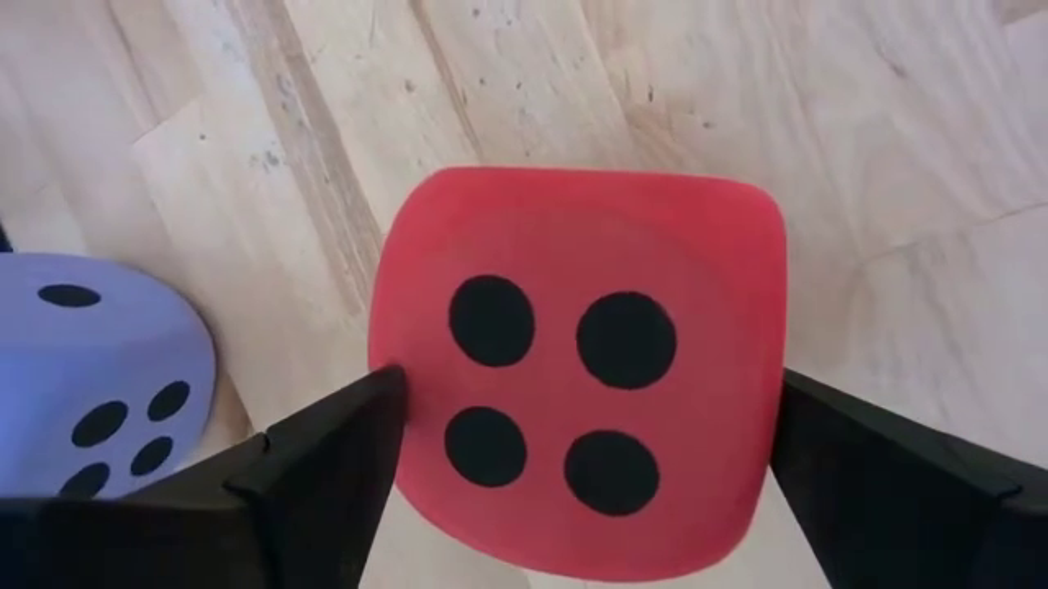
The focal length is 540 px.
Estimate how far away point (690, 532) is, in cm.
9.2
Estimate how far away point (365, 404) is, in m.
0.087
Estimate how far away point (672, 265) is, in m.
0.085
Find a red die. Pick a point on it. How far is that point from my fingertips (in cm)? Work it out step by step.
Where the fingertips would meet: at (578, 389), depth ≈ 10.9 cm
Red die: at (577, 368), depth ≈ 9.2 cm
Forward = object depth − fingertip depth = 9.2 − 10.9 = -1.7 cm
Right of the fingertips ≈ -0.2 cm
Down from the fingertips ≈ -0.7 cm
Distance = √(forward² + right² + down²) = √((-1.7)² + (-0.2)² + (-0.7)²) = 1.8 cm
